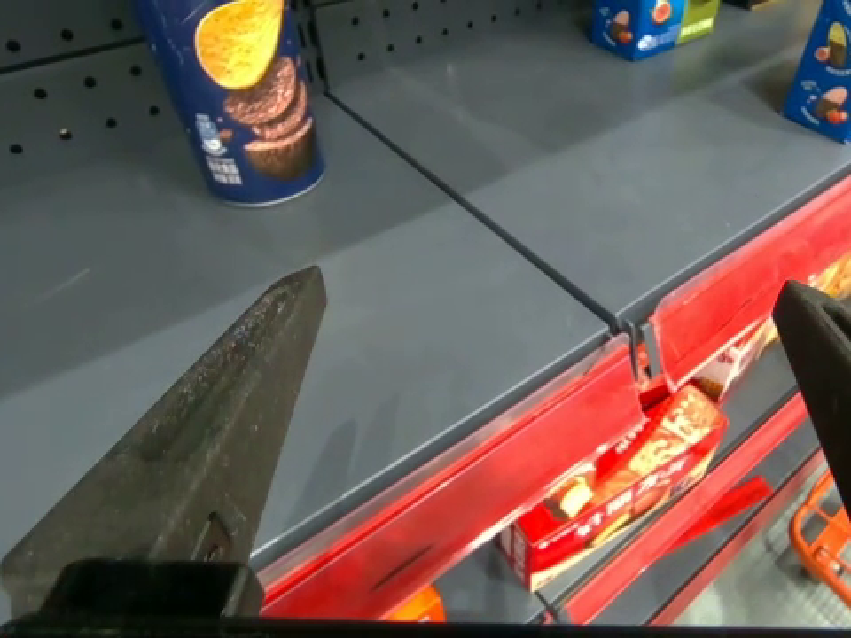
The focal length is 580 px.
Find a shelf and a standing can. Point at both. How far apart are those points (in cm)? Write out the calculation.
Shelf: at (468, 178), depth: about 30.6 cm
Standing can: at (238, 89), depth: about 25.2 cm
Offset across the image: about 10.1 cm
Depth offset = 30.6 - 25.2 = 5.4 cm
Distance = sqrt(offset across the image^2 + depth offset^2) = sqrt(10.1^2 + 5.4^2) = 11.5 cm
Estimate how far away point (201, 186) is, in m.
0.303
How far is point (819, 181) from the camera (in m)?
0.320
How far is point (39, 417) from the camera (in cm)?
21.5
